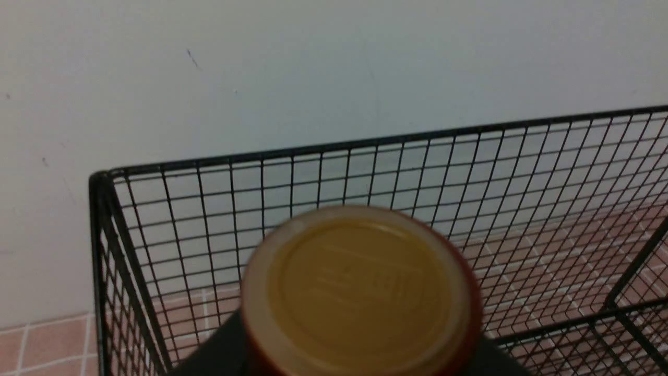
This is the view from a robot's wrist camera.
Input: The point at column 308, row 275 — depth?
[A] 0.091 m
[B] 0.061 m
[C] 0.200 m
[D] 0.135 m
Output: B
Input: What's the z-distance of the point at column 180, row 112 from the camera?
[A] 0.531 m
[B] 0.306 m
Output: B
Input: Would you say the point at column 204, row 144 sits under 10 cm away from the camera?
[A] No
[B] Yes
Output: A
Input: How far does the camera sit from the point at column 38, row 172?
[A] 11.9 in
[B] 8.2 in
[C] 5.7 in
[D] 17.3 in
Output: A
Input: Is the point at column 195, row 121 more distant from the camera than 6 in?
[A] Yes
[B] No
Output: A
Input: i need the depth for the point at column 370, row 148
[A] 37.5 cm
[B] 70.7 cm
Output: A
